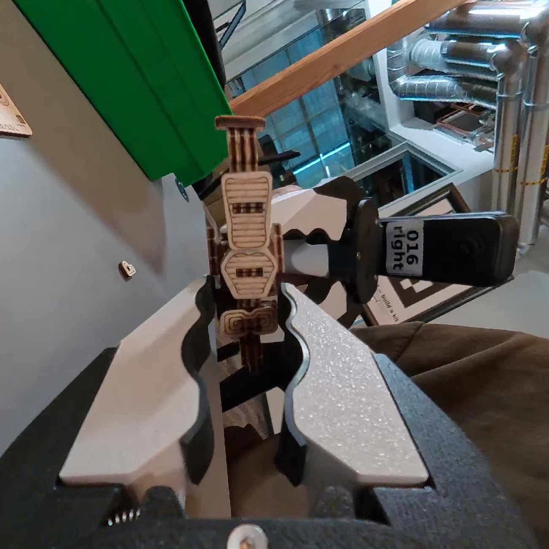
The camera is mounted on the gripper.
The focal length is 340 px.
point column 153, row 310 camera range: 22.7 centimetres
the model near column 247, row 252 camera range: 11.7 centimetres
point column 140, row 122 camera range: 31.0 centimetres
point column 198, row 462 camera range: 6.8 centimetres
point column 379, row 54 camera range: 386.2 centimetres
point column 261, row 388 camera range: 41.5 centimetres
